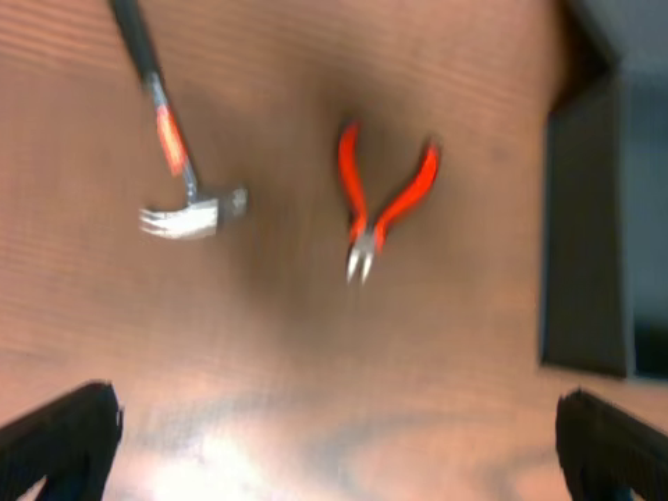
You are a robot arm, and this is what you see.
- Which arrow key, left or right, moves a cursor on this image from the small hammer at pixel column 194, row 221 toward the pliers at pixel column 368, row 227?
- right
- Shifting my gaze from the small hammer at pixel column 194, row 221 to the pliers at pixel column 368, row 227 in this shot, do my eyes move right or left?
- right
